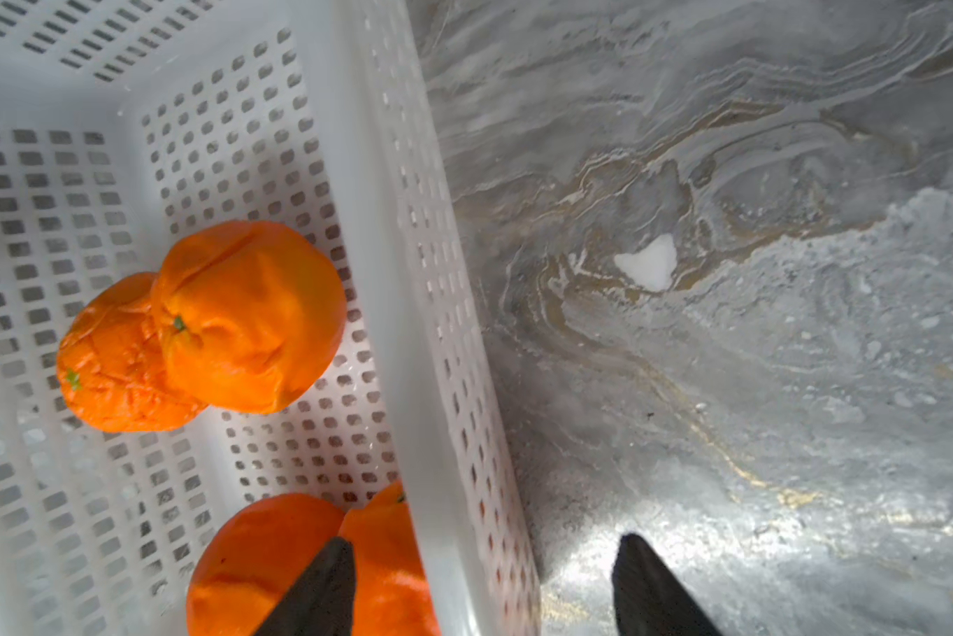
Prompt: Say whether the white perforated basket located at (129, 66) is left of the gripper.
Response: Yes

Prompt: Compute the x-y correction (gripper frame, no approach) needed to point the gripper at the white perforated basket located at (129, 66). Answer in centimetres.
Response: Left 18.1 centimetres, up 8.0 centimetres

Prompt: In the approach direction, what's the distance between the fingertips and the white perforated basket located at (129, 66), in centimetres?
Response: 19.3 centimetres

